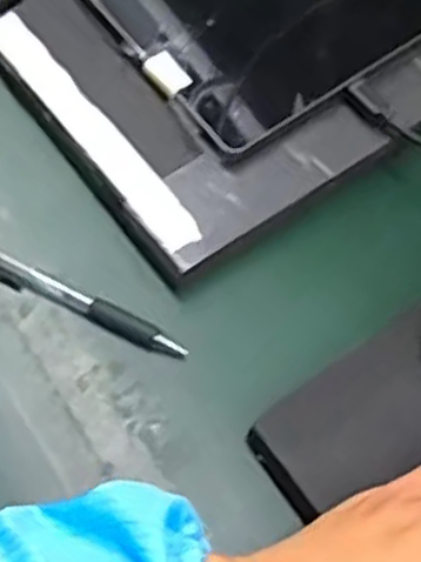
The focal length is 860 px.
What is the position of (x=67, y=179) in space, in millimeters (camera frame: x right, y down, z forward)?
(-78, -55, 469)

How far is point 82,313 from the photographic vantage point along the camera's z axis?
43.7cm

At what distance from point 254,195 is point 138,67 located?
9.5cm

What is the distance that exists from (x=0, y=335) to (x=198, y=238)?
11.1cm

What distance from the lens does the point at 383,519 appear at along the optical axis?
352mm

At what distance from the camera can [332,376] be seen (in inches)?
16.26

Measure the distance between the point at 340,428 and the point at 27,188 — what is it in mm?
209

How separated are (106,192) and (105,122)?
0.04 meters

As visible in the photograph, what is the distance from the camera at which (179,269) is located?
430 millimetres

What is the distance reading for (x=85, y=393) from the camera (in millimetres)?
423

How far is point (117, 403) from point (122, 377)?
14 millimetres

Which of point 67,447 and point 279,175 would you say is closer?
point 67,447

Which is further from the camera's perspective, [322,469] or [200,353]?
[200,353]

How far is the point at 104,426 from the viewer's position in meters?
0.42

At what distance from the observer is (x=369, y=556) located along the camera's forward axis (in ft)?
1.12

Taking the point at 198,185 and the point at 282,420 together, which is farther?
the point at 198,185

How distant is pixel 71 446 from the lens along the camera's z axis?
404 millimetres

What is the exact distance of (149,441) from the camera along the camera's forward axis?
1.371ft

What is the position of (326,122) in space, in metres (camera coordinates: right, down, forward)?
(0.062, -0.085, 0.473)

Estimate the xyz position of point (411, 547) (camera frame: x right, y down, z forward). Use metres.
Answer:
(0.079, 0.105, 0.341)

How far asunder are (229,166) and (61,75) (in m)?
0.11
